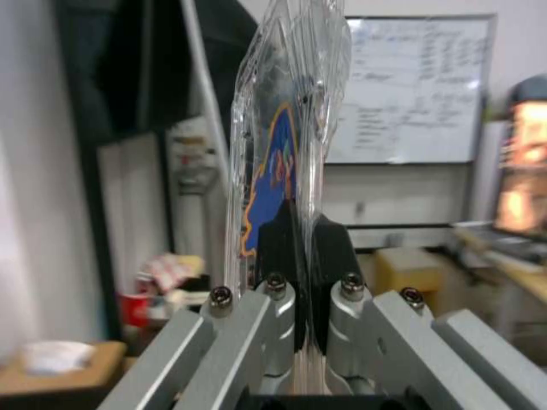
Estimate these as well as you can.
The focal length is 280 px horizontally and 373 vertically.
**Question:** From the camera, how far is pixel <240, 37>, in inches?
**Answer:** 41.1 inches

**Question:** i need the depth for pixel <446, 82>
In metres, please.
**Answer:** 1.989 metres

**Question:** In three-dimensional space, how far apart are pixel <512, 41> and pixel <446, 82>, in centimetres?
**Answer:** 47.2 centimetres

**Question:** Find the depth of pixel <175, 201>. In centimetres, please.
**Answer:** 134.3 centimetres

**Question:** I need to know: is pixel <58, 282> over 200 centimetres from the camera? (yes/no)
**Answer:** no

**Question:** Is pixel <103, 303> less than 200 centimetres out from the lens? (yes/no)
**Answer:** yes

